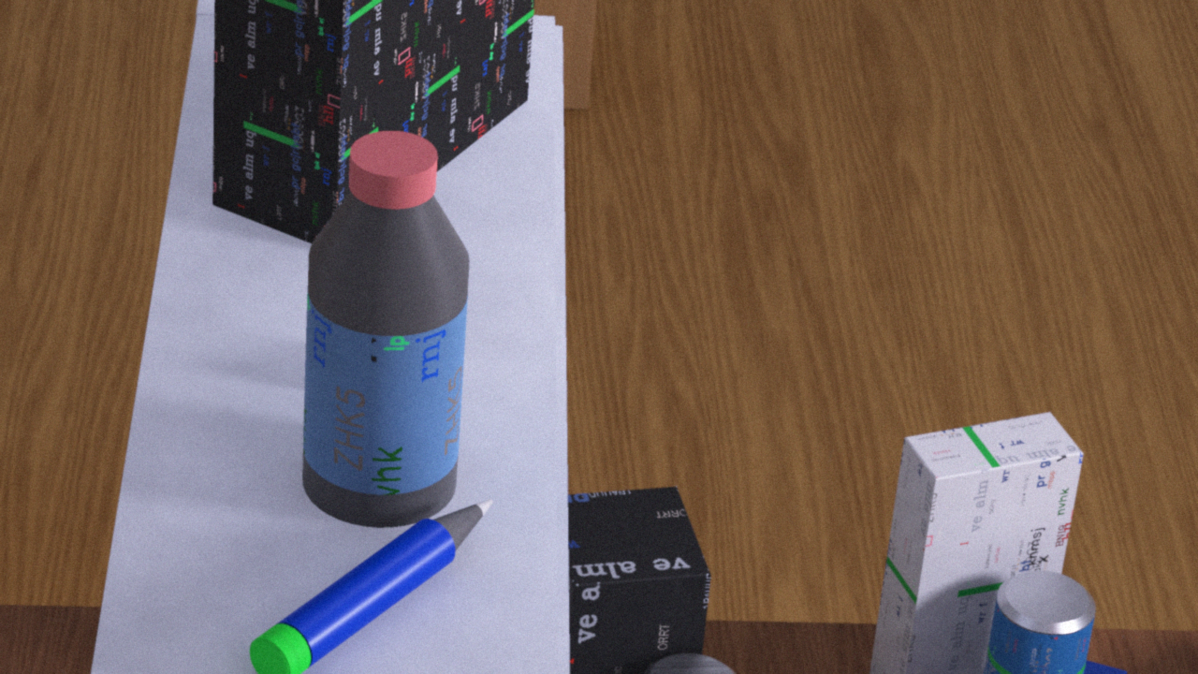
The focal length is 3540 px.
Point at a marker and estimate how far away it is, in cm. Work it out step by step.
Location: (363, 593)
Endpoints: (358, 564), (389, 607)
Span in pixels = √((389 − 358)² + (607 − 564)²) = 53 px
Actual span ≈ 1.8 cm
Depth = focal length × actual span ÷ span in pixels = 3540 × 1.8 ÷ 53 = 120.2 cm
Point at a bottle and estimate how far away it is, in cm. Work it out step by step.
Location: (385, 342)
Endpoints: (375, 527), (395, 131)
Span in pixels = √((395 − 375)² + (527 − 131)²) = 397 px
Actual span ≈ 14.7 cm
Depth = focal length × actual span ÷ span in pixels = 3540 × 14.7 ÷ 397 = 131.1 cm
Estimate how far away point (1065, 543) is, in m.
1.944
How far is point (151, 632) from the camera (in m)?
1.213
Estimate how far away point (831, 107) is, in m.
4.058
